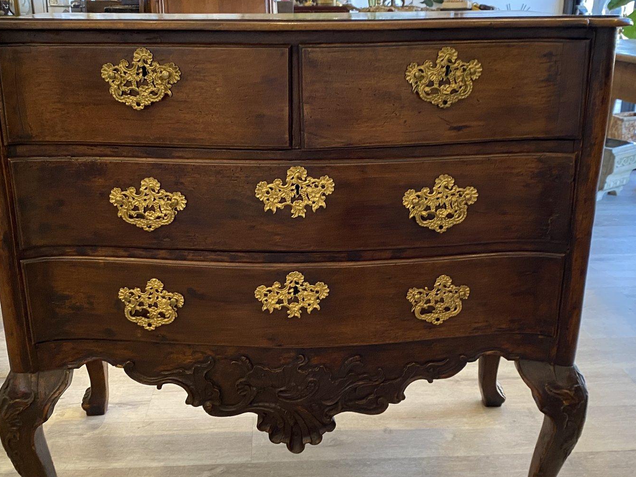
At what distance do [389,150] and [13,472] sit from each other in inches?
46.9

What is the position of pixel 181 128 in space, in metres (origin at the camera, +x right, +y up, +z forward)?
(-0.21, 0.17, 1.03)

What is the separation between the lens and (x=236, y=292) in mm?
1122

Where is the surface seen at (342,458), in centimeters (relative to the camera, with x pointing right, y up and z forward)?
(6, -53, 164)

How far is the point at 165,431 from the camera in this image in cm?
174

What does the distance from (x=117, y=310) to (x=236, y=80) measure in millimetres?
446

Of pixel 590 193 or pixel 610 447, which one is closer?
pixel 590 193

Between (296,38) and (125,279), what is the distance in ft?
1.58

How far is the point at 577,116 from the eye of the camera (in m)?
1.06

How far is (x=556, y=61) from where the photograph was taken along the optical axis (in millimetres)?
1031

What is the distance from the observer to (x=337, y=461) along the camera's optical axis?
5.33ft

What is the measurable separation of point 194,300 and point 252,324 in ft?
0.34

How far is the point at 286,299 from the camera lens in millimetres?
1123

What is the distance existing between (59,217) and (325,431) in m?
0.60

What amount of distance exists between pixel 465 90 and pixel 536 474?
763mm

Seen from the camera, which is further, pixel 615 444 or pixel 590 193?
pixel 615 444

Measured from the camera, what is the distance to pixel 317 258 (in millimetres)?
1107

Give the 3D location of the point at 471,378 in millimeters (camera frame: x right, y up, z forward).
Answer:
(455, -415, 2021)

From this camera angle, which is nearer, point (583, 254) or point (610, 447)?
point (583, 254)

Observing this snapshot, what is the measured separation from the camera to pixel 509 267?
1.15m

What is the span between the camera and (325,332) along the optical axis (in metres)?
1.16
